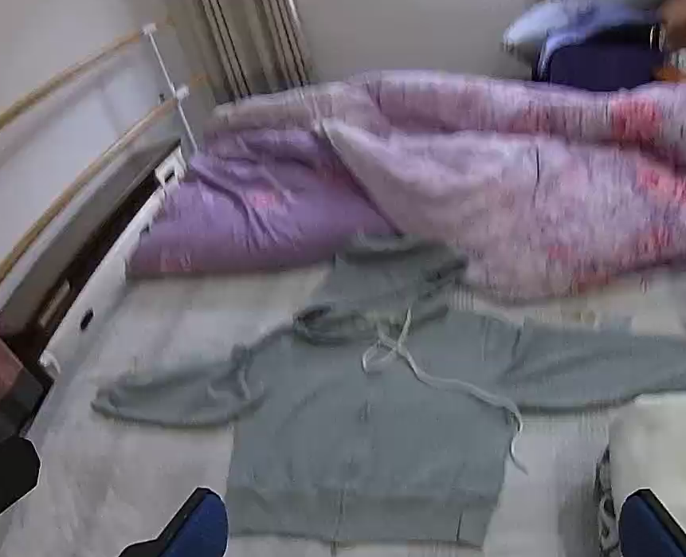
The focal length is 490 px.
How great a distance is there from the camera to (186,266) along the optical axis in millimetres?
1232

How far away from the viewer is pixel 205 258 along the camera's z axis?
120.5cm

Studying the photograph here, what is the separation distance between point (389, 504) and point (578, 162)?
2.447 ft

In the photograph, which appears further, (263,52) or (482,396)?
(263,52)

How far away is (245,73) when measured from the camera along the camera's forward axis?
3393 millimetres

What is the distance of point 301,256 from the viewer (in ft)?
3.636

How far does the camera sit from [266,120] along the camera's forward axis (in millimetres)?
1562

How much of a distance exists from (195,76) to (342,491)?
352.4 cm

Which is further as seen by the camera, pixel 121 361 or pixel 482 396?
pixel 121 361

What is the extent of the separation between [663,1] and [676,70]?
2.053 feet

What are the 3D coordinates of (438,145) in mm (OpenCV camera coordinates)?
(213, -314, 1100)

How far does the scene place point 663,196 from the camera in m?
0.770

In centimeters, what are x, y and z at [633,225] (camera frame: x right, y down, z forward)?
(51.7, -11.3, 77.5)

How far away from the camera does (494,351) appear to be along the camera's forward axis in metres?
0.764

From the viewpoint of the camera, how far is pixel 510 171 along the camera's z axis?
93.9cm

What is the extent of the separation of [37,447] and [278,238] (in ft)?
2.451

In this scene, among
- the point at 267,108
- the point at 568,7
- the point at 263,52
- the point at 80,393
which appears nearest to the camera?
the point at 80,393

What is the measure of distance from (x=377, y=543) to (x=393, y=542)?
22 millimetres

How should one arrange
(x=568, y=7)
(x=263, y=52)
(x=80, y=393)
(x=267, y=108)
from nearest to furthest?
(x=80, y=393) → (x=267, y=108) → (x=568, y=7) → (x=263, y=52)

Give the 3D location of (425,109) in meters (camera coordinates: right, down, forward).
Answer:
(0.227, -0.502, 1.368)

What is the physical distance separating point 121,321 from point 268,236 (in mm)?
455

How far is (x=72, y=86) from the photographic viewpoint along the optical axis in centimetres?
226.1
